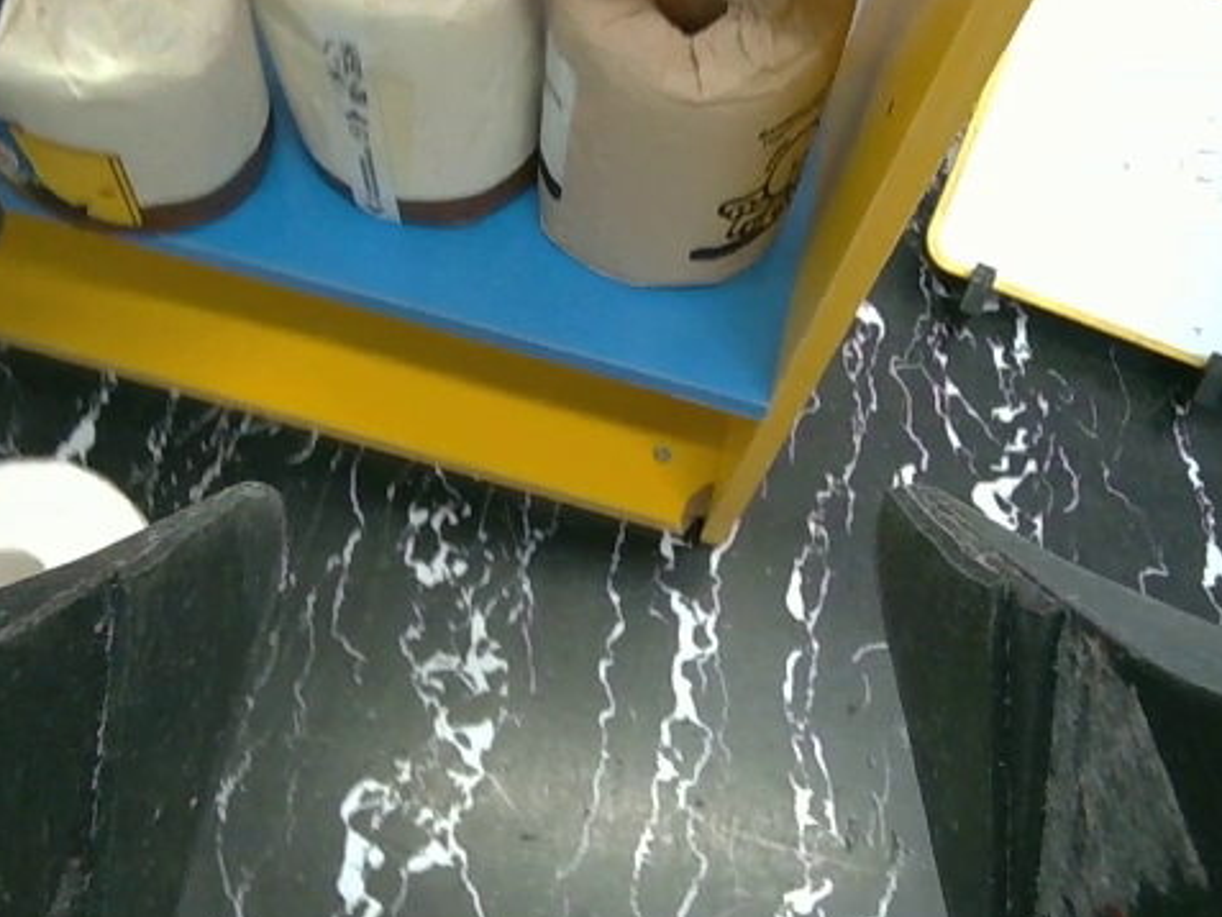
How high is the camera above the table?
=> 479 mm.
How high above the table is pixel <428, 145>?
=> 194 mm.
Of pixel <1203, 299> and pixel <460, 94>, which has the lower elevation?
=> Pixel <1203, 299>.
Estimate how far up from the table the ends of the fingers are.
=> 342 mm.
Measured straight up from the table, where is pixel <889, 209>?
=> 265 mm.
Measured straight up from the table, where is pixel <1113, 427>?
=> 0 mm.
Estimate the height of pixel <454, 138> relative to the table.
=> 197 mm.
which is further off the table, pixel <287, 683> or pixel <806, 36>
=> Pixel <806, 36>.
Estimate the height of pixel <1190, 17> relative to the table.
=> 130 mm.
